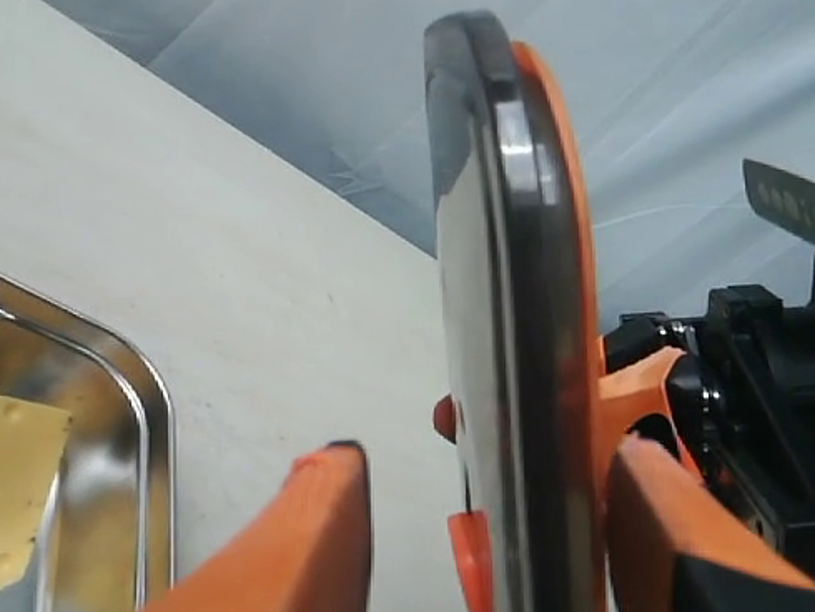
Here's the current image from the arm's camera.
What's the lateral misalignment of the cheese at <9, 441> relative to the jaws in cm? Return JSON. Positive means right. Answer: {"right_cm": -18.5}
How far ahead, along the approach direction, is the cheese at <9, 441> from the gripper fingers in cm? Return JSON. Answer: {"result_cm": 17.9}
